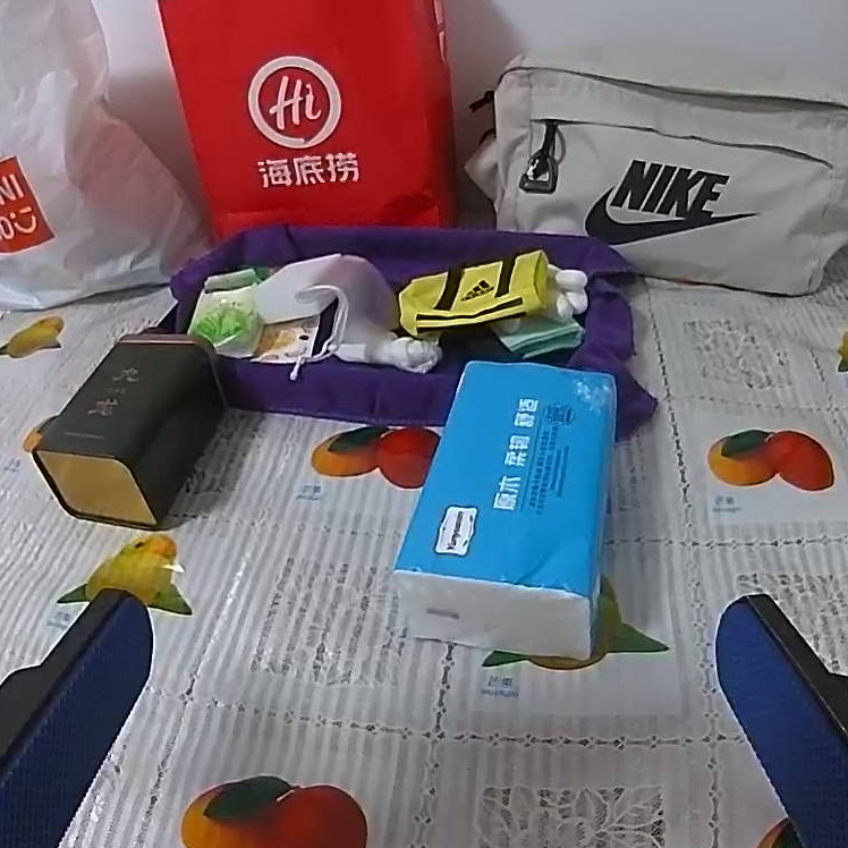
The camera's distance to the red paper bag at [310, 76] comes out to 53.7 cm.
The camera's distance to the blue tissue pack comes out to 29.8 cm.
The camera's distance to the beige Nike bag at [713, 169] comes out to 51.3 cm.
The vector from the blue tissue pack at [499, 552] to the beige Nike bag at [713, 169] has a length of 38.7 cm.
